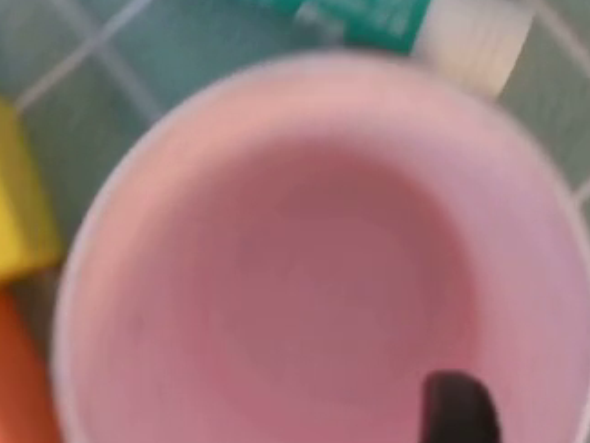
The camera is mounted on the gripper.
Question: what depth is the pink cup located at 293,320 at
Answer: 0.241 m.

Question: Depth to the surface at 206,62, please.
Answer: About 0.259 m from the camera.

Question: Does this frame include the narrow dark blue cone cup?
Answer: no

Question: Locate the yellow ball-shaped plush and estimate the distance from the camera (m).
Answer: I can't find the yellow ball-shaped plush in this picture.

